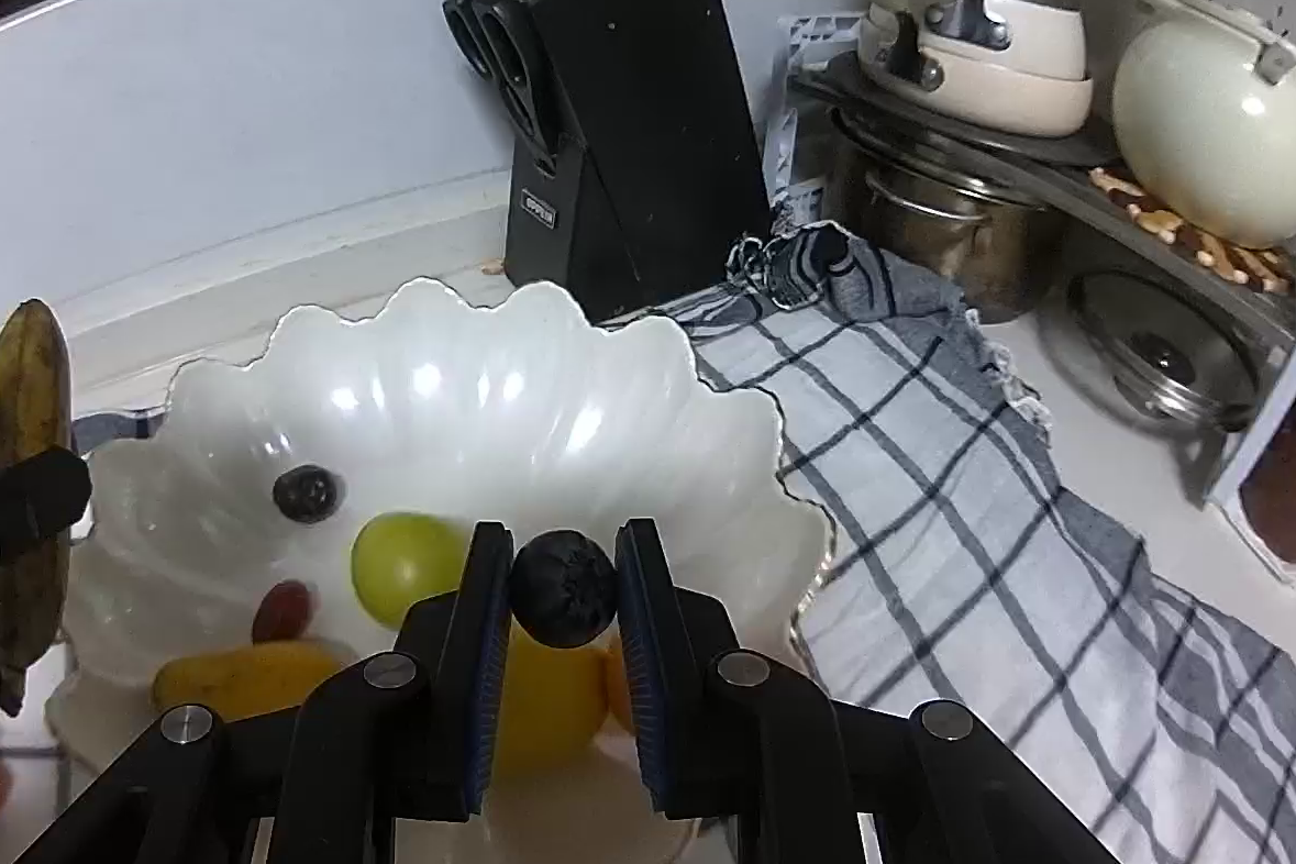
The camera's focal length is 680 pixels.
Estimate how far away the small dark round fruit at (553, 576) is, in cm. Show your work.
Physical size ≈ 2.0 cm
Opposite edges: (528, 543), (598, 635)
Apparent size = √((598 − 528)² + (635 − 543)²) = 116 px
Depth = focal length × physical size / apparent size = 680 × 2.0 / 116 = 11.7 cm
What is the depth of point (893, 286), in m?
0.385
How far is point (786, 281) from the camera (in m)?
0.407
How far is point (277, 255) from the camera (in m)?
0.413
